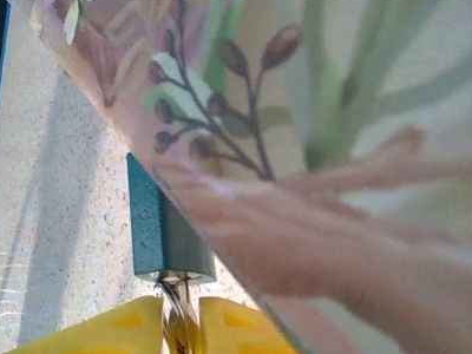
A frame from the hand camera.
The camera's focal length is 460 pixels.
jaw tip to the key at (179, 338) distance: 0.7 cm
